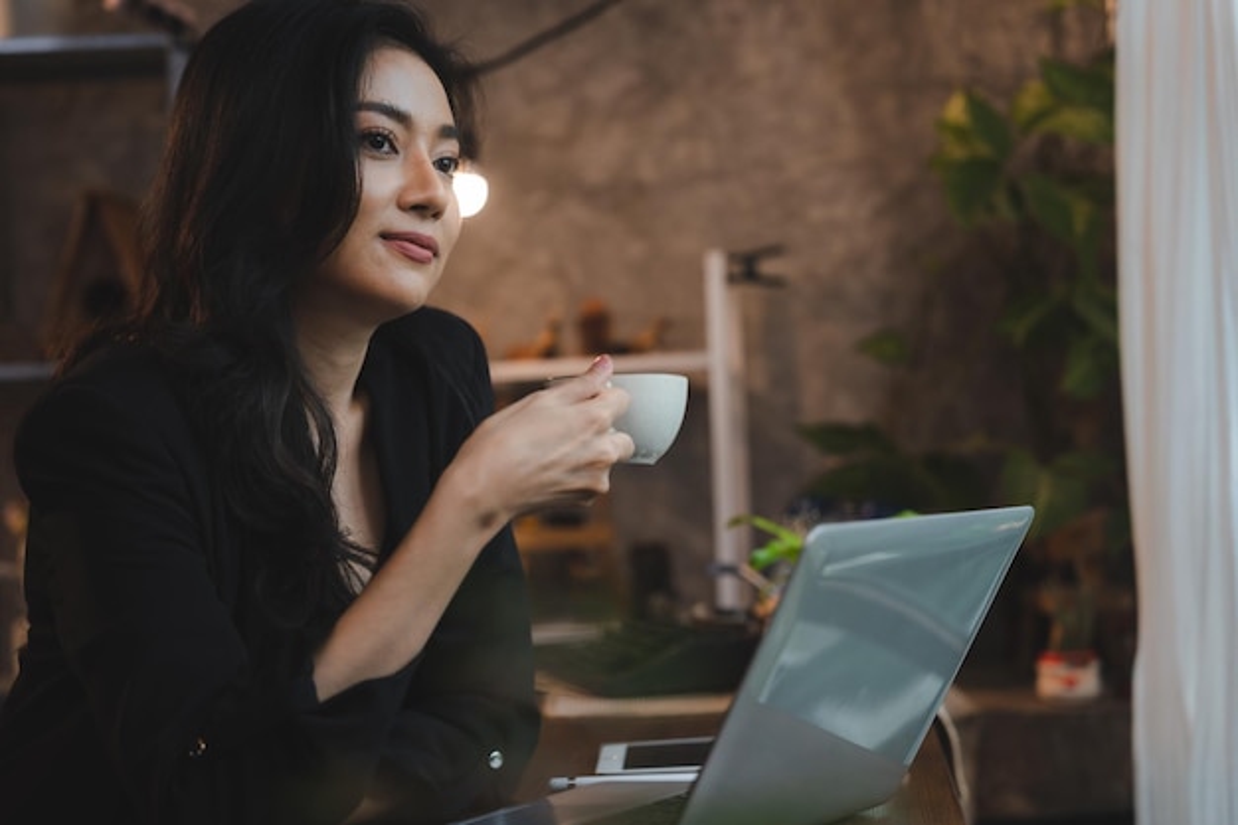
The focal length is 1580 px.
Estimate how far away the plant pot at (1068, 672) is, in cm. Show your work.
Opposite edges: (1035, 675), (1101, 675)
Actual size ~ 14.2 cm
Size in the image = 1101 - 1035 = 66 px
Depth = focal length * actual size / size in the image = 1580 * 14.2 / 66 = 339.9 cm
